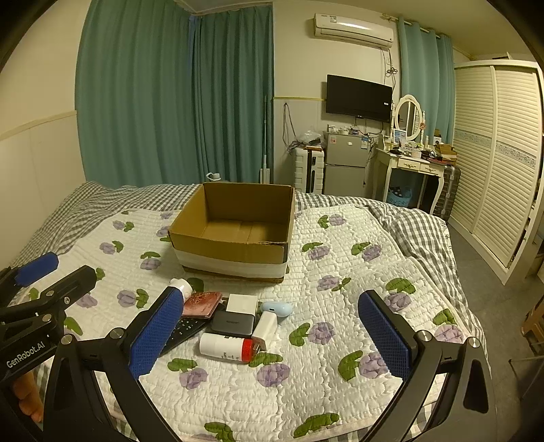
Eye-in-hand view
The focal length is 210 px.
range to the white charger at pixel (242, 303):
34 cm
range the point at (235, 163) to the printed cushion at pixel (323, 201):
no printed cushion in view
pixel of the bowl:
no bowl in view
true distance the point at (172, 155) to the point at (432, 190):
276 cm
the point at (257, 234) distance from viewpoint:
50 cm
pixel of the white adapter:
(264, 325)
light blue case pixel:
(277, 308)
